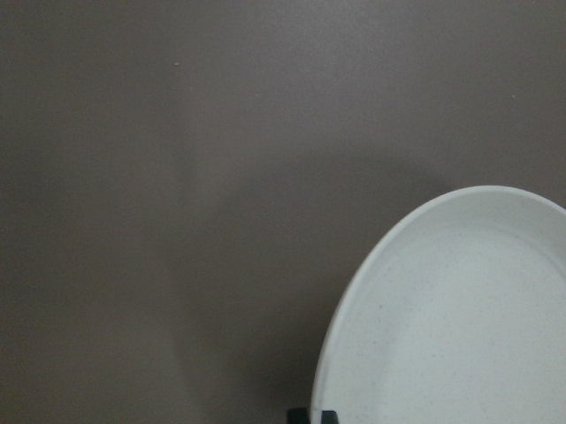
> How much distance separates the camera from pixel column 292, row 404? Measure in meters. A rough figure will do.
0.24 meters
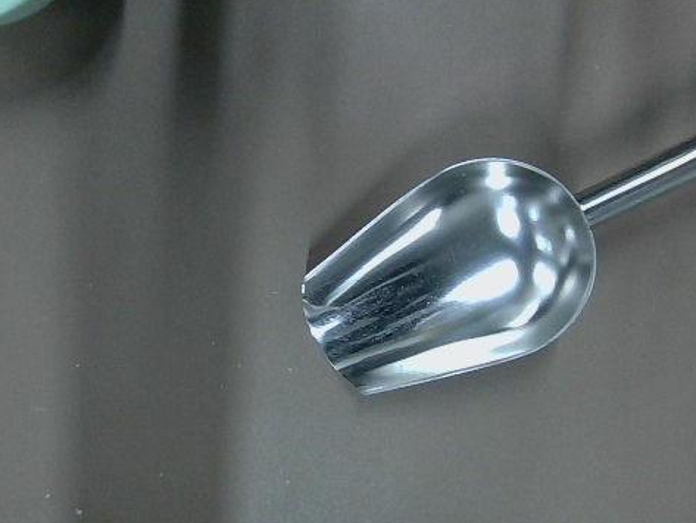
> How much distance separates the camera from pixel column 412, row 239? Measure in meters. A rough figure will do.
0.34 meters
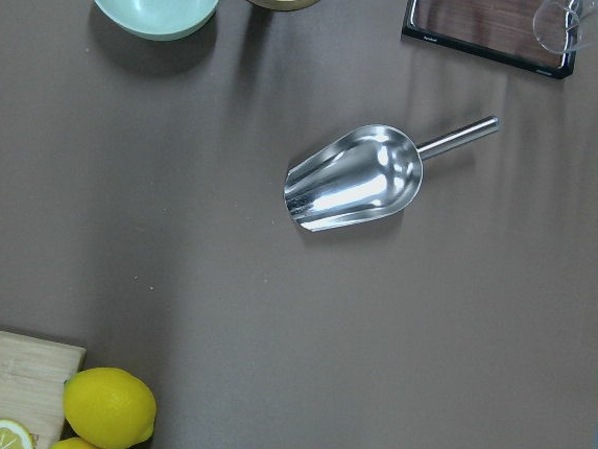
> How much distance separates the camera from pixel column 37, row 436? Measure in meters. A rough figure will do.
0.46 meters
